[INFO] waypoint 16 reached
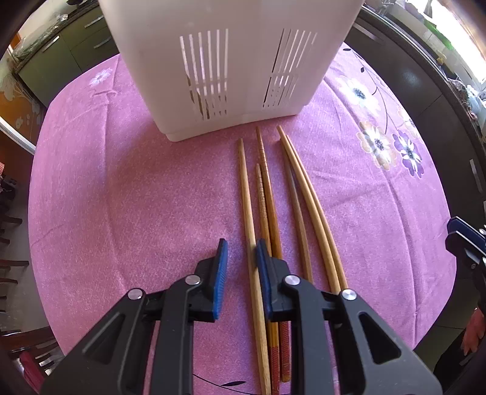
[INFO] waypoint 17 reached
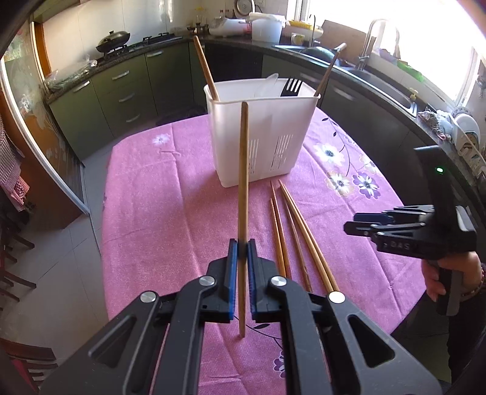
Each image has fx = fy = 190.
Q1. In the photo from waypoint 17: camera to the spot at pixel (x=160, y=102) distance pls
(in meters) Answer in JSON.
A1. {"result_m": 1.451}

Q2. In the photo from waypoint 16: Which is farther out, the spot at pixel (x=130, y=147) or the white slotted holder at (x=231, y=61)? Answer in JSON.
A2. {"result": "spot at pixel (x=130, y=147)"}

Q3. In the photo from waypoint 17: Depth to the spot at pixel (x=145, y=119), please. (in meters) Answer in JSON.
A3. {"result_m": 1.476}

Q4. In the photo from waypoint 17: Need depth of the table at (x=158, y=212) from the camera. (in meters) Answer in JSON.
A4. {"result_m": 0.279}

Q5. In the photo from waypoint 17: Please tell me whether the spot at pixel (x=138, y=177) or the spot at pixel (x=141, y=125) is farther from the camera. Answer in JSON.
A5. {"result": "spot at pixel (x=141, y=125)"}

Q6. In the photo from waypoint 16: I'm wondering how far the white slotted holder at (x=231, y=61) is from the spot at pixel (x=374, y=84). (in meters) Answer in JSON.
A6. {"result_m": 0.279}

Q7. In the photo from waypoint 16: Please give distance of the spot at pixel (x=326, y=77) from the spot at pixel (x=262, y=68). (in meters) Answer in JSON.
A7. {"result_m": 0.160}

